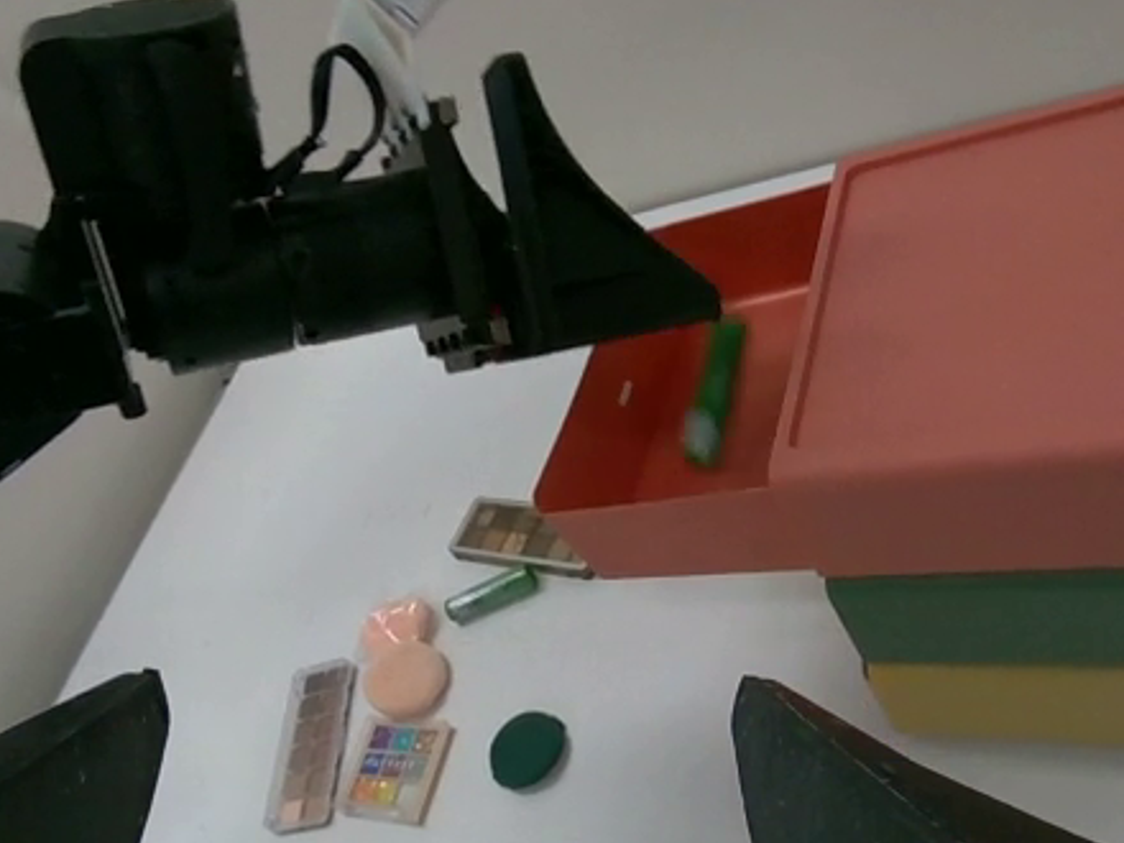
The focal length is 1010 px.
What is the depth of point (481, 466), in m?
0.81
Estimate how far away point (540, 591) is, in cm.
70.5
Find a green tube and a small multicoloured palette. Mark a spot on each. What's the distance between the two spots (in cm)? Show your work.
Green tube: at (711, 407), depth ≈ 49.4 cm
Small multicoloured palette: at (394, 772), depth ≈ 67.4 cm
Gap in the image plane ≈ 27.6 cm
Depth gap = 67.4 - 49.4 = 18.0 cm
Straight-line distance = √(gap in the image plane² + depth gap²) = √(27.6² + 18.0²) = 33.0 cm
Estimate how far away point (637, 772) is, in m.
0.59
